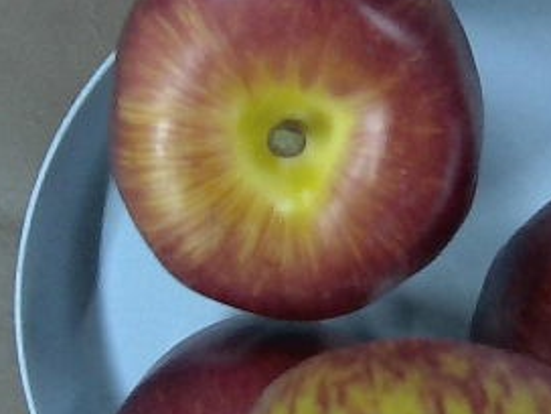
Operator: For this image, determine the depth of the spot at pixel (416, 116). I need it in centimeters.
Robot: 15.8
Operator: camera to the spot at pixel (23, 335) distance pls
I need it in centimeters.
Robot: 22.6
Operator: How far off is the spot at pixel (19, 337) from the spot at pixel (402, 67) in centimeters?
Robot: 11.9
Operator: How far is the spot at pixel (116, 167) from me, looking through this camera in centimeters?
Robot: 17.1
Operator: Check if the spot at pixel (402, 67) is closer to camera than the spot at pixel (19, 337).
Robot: Yes
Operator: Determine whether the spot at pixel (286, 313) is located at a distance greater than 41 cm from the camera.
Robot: No
